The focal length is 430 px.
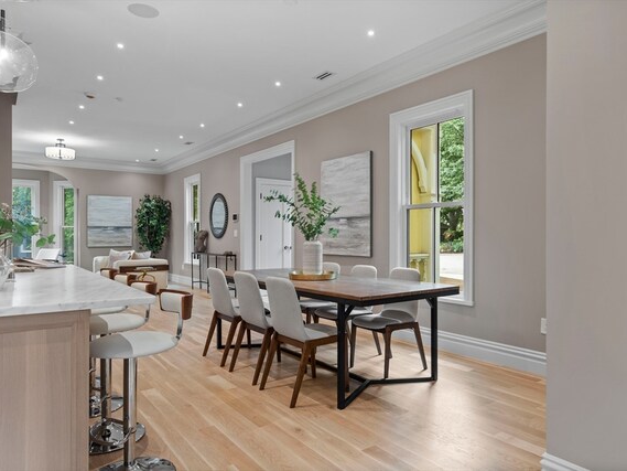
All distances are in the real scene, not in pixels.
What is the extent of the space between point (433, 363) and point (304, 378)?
980 mm

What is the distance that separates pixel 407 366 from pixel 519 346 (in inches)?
35.9

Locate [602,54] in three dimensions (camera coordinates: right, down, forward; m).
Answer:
(1.11, -0.69, 1.59)

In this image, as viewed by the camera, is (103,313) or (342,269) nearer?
(103,313)

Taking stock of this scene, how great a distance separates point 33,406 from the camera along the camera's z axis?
1.54 m

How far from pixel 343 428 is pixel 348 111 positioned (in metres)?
3.80

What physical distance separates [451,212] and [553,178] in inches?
94.0

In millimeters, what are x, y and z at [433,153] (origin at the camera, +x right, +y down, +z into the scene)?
(1223, -829, 4277)

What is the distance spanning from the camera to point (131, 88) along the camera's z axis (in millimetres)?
5352

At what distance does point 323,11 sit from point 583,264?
2781mm

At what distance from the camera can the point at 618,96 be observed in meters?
1.55

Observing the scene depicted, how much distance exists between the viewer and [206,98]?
5.73 metres

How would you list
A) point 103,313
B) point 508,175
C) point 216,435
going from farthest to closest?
1. point 508,175
2. point 103,313
3. point 216,435

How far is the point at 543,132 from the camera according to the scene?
321 cm

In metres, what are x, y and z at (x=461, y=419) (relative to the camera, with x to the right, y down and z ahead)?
(0.87, 1.09, 2.48)

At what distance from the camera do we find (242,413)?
2.62 m

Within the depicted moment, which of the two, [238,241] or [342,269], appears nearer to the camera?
[342,269]

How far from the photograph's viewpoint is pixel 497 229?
356 cm

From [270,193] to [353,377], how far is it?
16.7ft

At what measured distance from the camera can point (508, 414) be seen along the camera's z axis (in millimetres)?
2535

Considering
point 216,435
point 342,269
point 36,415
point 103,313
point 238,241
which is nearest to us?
point 36,415

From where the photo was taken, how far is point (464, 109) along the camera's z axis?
382cm

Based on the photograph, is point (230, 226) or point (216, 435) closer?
point (216, 435)
